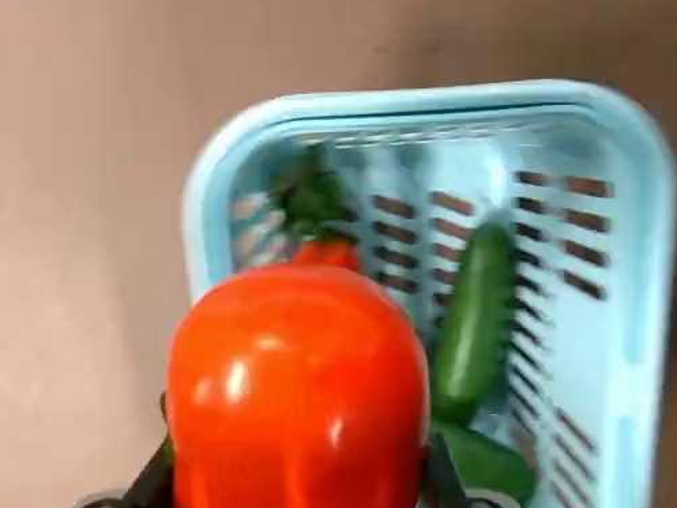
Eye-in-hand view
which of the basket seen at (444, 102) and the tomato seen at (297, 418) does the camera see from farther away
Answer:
the basket
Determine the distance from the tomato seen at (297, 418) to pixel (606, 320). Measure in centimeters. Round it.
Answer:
20 cm
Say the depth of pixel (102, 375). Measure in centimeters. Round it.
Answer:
39 cm
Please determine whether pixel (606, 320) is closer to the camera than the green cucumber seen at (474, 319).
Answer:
yep
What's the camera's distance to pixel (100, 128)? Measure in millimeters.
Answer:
354 mm
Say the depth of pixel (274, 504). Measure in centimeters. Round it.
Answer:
11 cm
